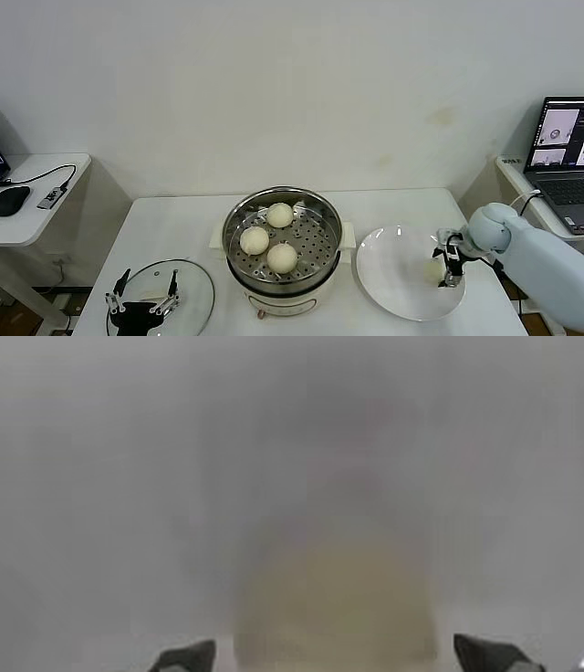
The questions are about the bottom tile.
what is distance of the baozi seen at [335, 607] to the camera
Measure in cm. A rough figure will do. About 25cm.
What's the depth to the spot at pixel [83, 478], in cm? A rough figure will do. About 23cm.
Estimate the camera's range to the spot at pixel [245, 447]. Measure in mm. About 240mm.
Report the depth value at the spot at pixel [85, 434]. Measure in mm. About 226mm.
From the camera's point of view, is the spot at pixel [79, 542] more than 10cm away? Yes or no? Yes.
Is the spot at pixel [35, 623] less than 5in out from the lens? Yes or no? No.
